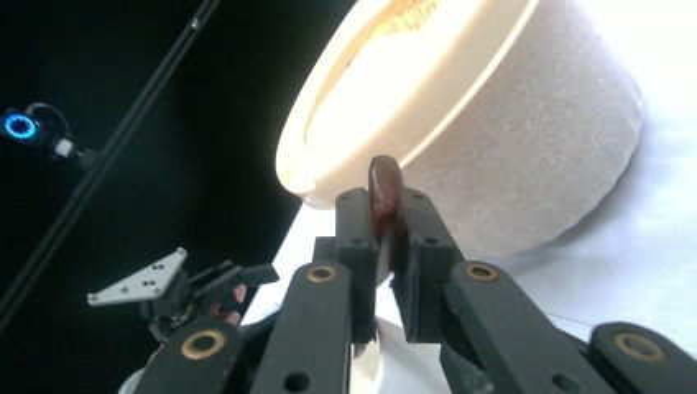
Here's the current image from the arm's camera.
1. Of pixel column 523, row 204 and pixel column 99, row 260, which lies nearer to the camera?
Pixel column 523, row 204.
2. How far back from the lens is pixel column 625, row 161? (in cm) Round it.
About 18 centimeters.
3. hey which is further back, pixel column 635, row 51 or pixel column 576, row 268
Pixel column 635, row 51.
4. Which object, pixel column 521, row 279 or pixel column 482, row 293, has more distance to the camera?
Pixel column 521, row 279.
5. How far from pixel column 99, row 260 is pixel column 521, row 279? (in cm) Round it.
About 114 centimeters.
